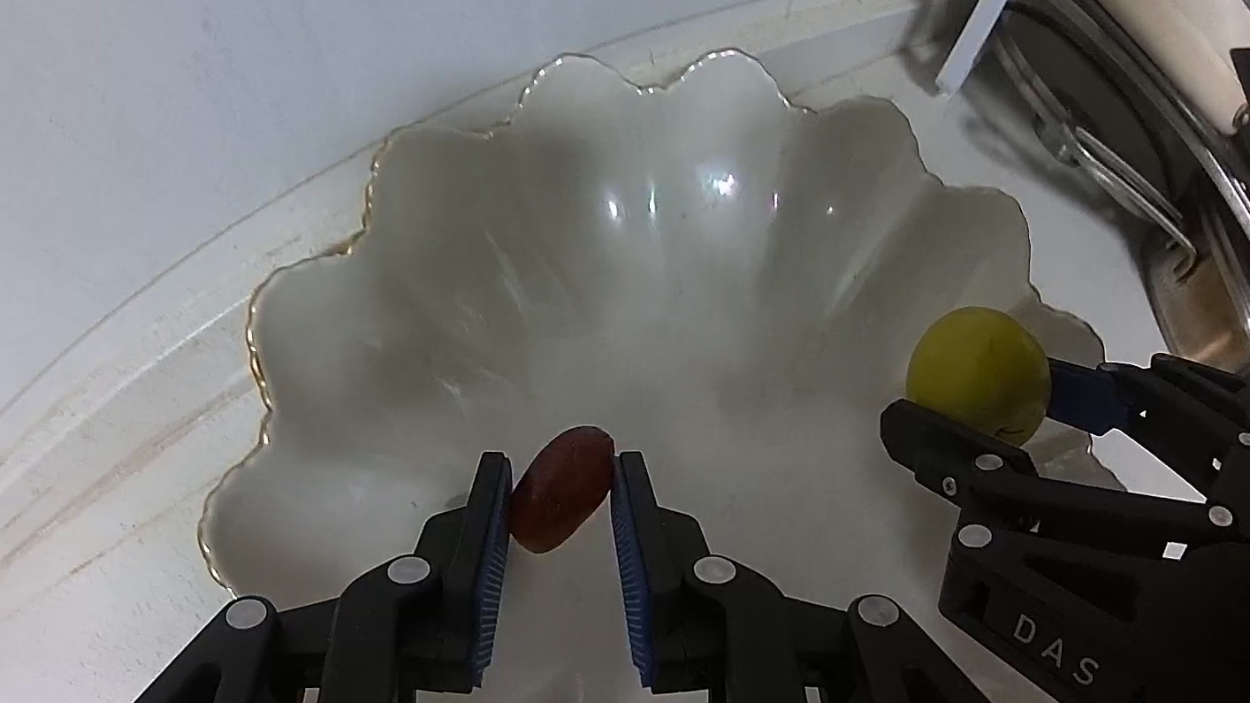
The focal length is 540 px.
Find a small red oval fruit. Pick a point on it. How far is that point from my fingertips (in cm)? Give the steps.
Where the fingertips would meet: pixel (560, 470), depth ≈ 13.1 cm
Small red oval fruit: pixel (564, 485), depth ≈ 10.9 cm
Forward = object depth - fingertip depth = 10.9 - 13.1 = -2.2 cm
Right of the fingertips ≈ 0.1 cm
Down from the fingertips ≈ -0.3 cm
Total distance = √(forward² + right² + down²) = √((-2.2)² + 0.1² + (-0.3)²) = 2.2 cm
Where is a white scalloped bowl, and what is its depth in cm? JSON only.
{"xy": [711, 270], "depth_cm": 20.2}
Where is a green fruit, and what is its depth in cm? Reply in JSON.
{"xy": [976, 370], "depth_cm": 11.5}
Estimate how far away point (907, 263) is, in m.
0.178
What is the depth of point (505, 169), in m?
0.172
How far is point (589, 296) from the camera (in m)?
0.197
